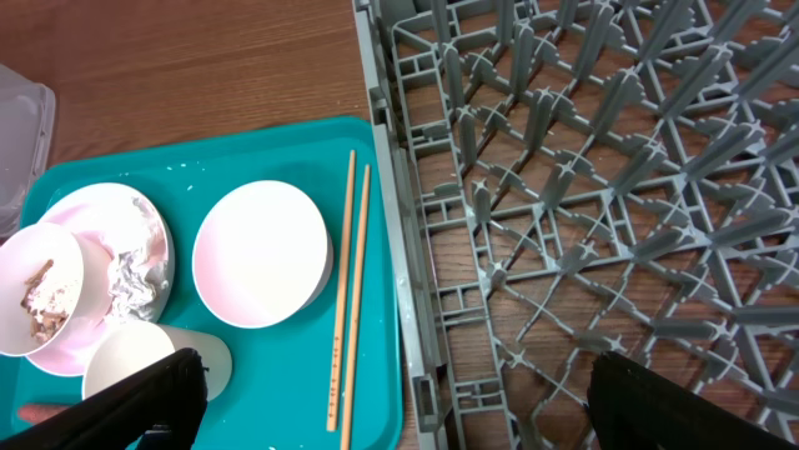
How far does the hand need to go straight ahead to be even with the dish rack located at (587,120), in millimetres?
Around 260mm forward.
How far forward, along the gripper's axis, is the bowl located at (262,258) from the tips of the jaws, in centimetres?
24.7cm.
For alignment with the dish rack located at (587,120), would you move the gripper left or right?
Confirmed: right.
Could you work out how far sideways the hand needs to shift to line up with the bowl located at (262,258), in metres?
Just about 0.122m to the left.
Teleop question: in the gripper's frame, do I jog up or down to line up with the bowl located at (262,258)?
Move down.
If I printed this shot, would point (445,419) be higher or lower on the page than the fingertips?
Point (445,419) is lower in the shot.
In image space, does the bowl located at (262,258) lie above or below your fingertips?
The bowl located at (262,258) appears above the fingertips in the photo.
